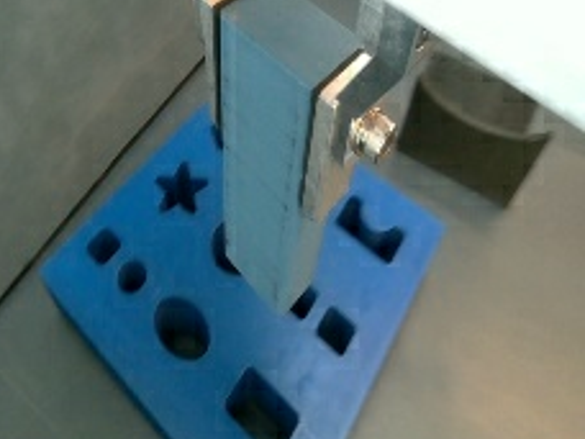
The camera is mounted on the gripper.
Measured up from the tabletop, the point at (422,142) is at 1.8 cm.
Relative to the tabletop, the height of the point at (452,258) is 0.0 cm.
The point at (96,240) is 4.5 cm above the tabletop.
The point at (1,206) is 3.8 cm above the tabletop.
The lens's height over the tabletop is 30.3 cm.
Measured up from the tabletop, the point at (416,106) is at 4.6 cm.
